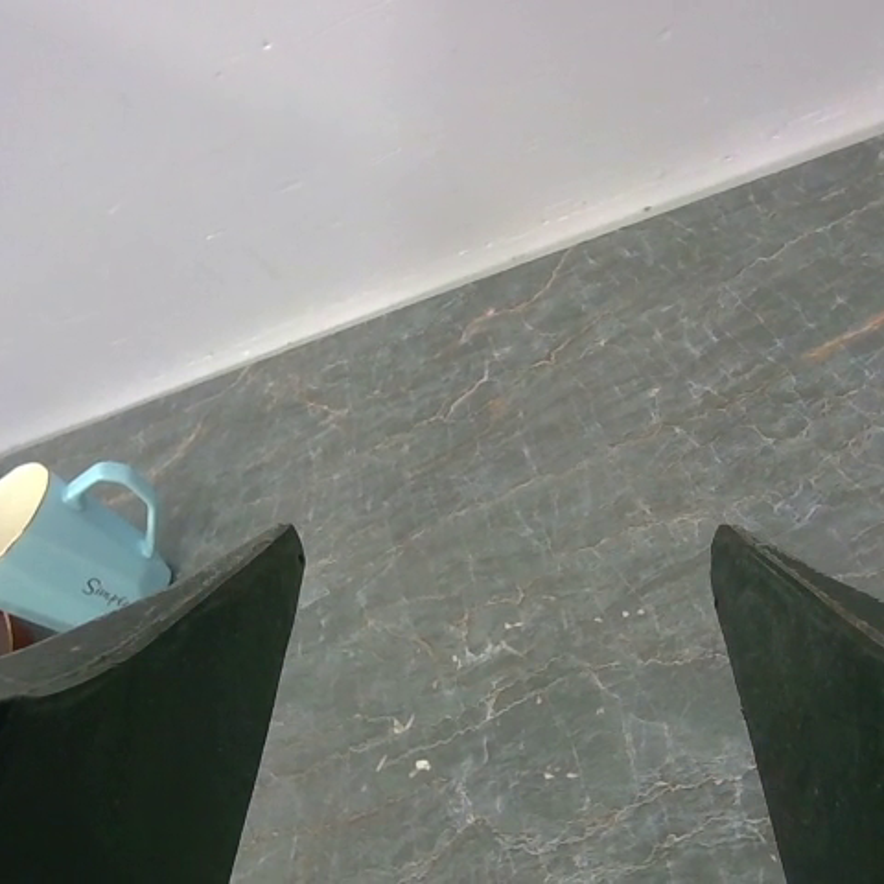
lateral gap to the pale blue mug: 27.1 cm to the left.
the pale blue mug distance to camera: 40.6 cm.
